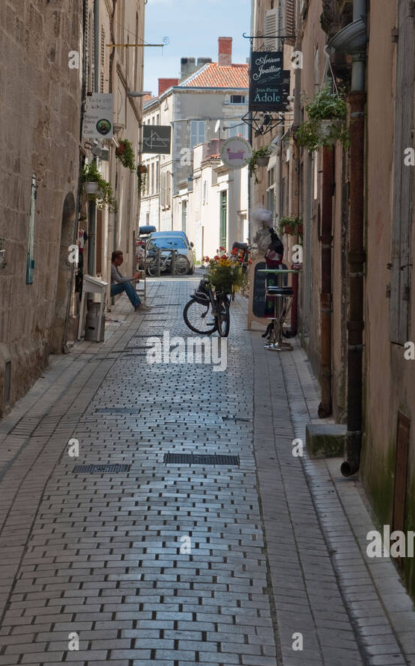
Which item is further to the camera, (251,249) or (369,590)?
(251,249)

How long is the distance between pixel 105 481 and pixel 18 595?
2.57m

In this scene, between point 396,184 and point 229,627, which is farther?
point 396,184

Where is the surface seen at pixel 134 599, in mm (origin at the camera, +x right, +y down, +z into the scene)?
(-358, 1316, 6160)

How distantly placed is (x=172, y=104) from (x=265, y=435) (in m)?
63.7

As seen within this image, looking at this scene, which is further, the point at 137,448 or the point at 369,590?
the point at 137,448

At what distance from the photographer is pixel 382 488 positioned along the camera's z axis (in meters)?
7.93

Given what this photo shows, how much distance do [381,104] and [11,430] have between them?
15.0 ft

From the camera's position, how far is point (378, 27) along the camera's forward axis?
29.5 ft

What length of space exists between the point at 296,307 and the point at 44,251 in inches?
206

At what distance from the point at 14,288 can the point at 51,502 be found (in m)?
4.82

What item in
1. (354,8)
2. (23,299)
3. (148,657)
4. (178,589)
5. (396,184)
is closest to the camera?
(148,657)

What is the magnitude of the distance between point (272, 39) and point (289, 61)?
8.04 ft

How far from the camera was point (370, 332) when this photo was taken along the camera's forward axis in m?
9.10

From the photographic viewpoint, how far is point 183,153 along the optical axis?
237ft

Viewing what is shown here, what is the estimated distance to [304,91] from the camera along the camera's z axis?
19182 mm

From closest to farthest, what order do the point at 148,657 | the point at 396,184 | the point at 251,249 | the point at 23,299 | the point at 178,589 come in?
the point at 148,657 → the point at 178,589 → the point at 396,184 → the point at 23,299 → the point at 251,249

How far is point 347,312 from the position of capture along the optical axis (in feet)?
34.7

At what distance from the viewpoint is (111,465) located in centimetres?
946

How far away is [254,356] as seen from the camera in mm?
17061

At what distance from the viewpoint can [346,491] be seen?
896cm

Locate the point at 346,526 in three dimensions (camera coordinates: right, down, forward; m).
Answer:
(0.89, 1.24, 8.05)

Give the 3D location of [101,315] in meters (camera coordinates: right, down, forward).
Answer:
(-1.59, -0.27, 18.99)
